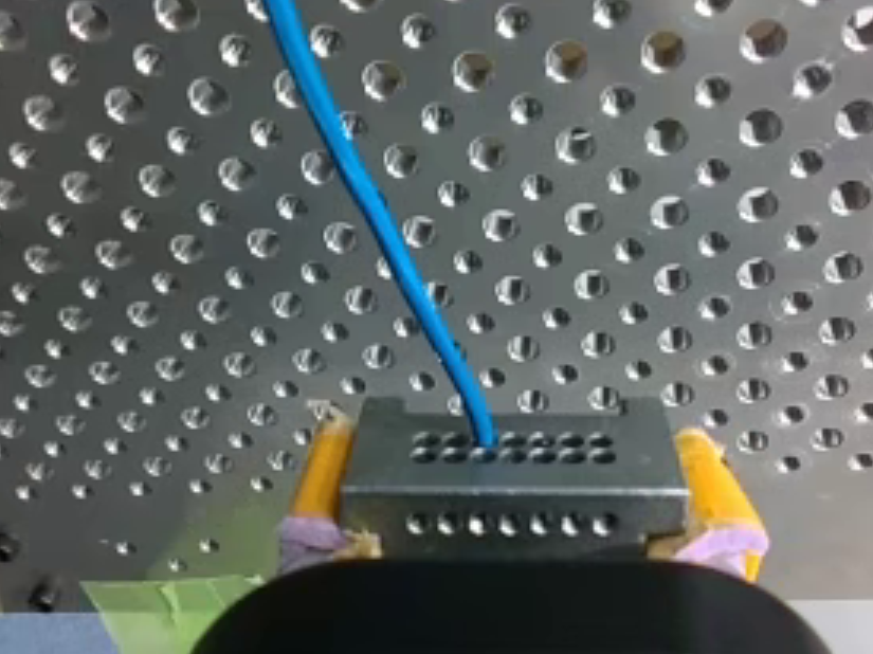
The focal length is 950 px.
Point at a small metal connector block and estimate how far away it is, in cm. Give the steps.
Pixel: (576, 490)
Endpoints: (344, 479), (684, 479)
Size in the image = 684 − 344 = 340 px
True size ≈ 4.0 cm
Distance = focal length × true size / size in the image = 950 × 4.0 / 340 = 11.2 cm
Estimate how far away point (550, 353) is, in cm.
25.5
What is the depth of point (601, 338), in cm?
25.5
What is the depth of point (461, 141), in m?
0.216
